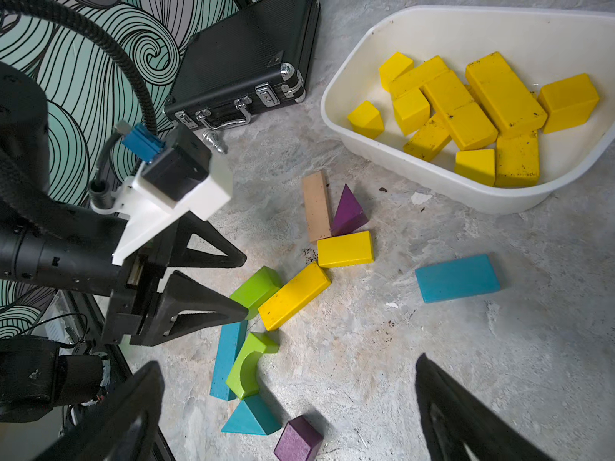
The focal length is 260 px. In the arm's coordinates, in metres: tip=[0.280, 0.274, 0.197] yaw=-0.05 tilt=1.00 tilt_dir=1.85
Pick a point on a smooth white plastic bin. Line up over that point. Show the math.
Smooth white plastic bin: at (554, 45)
Where the gripper would land: (374, 370)
Error right in the picture ≈ 0.201 m
Error up in the picture ≈ 0.245 m
Picture right, in the arm's axes = (cos(yaw), sin(yaw)) = (cos(-0.05), sin(-0.05)) = (0.999, -0.050)
Picture up, in the arm's axes = (-sin(yaw), cos(yaw)) = (0.050, 0.999)
Move = error right · picture right + error up · picture up = 0.201 · (0.999, -0.050) + 0.245 · (0.050, 0.999) = (0.213, 0.235) m
Target = tip + move = (0.280, 0.274) + (0.213, 0.235) = (0.493, 0.509) m
Length of the move = √(0.213² + 0.235²) = 0.317 m
Already lined up (within 0.02 m)? 0.317 ≥ 0.02, so no
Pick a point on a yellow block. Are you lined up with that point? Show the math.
Yellow block: at (310, 282)
Where the gripper would land: (374, 370)
Error right in the picture ≈ -0.054 m
Error up in the picture ≈ 0.081 m
Picture right, in the arm's axes = (cos(yaw), sin(yaw)) = (cos(-0.05), sin(-0.05)) = (0.999, -0.050)
Picture up, in the arm's axes = (-sin(yaw), cos(yaw)) = (0.050, 0.999)
Move = error right · picture right + error up · picture up = -0.054 · (0.999, -0.050) + 0.081 · (0.050, 0.999) = (-0.050, 0.084) m
Target = tip + move = (0.280, 0.274) + (-0.050, 0.084) = (0.230, 0.358) m
Length of the move = √((-0.050)² + 0.084²) = 0.098 m
Lined up (within 0.02 m)? 0.098 ≥ 0.02, so no
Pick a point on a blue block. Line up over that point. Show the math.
Blue block: at (464, 277)
Where the gripper would land: (374, 370)
Error right in the picture ≈ 0.091 m
Error up in the picture ≈ 0.070 m
Picture right, in the arm's axes = (cos(yaw), sin(yaw)) = (cos(-0.05), sin(-0.05)) = (0.999, -0.050)
Picture up, in the arm's axes = (-sin(yaw), cos(yaw)) = (0.050, 0.999)
Move = error right · picture right + error up · picture up = 0.091 · (0.999, -0.050) + 0.070 · (0.050, 0.999) = (0.094, 0.065) m
Target = tip + move = (0.280, 0.274) + (0.094, 0.065) = (0.374, 0.339) m
Length of the move = √(0.094² + 0.065²) = 0.114 m
Already lined up (within 0.02 m)? 0.114 ≥ 0.02, so no
